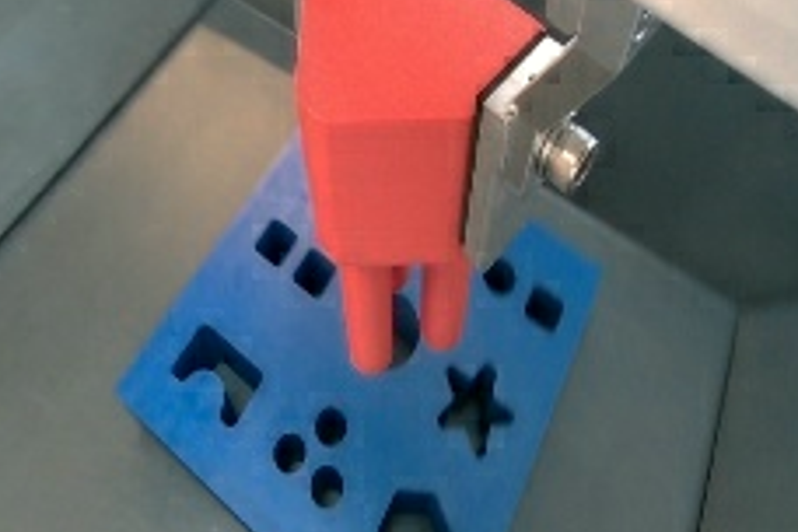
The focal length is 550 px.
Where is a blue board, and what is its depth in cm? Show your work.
Pixel: (393, 495)
Edges: (153, 336), (526, 478)
Apparent span = √((526 - 153)² + (478 - 336)²) = 399 px
True span ≈ 23.8 cm
Distance = focal length · true span / apparent span = 550 · 23.8 / 399 = 32.8 cm
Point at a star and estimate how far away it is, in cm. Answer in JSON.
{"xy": [474, 407], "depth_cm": 37.7}
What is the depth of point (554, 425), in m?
0.383
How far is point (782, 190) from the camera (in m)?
0.361
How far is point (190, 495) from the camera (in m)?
0.356
